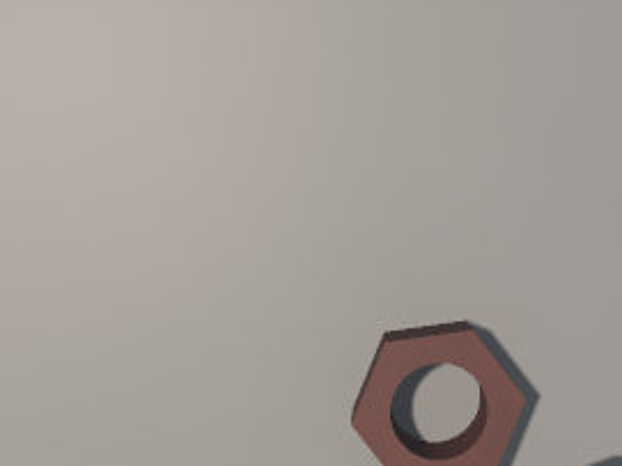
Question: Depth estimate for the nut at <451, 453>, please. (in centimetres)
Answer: about 28.8 centimetres

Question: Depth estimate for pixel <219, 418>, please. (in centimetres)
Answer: about 30.6 centimetres

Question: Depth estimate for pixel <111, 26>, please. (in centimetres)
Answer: about 30.3 centimetres

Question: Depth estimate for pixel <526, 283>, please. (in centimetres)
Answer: about 30.0 centimetres

